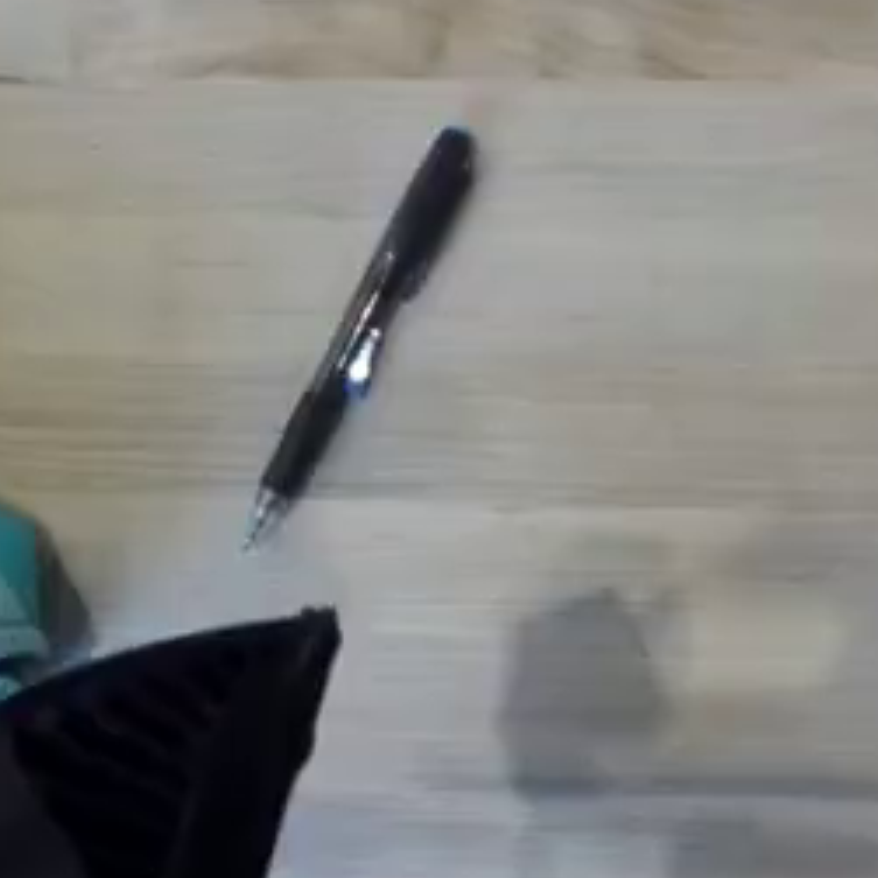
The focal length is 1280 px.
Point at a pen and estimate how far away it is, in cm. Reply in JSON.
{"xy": [435, 197], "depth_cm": 40.3}
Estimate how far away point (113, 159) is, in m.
0.418
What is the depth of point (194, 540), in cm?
40.9
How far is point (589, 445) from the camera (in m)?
0.403
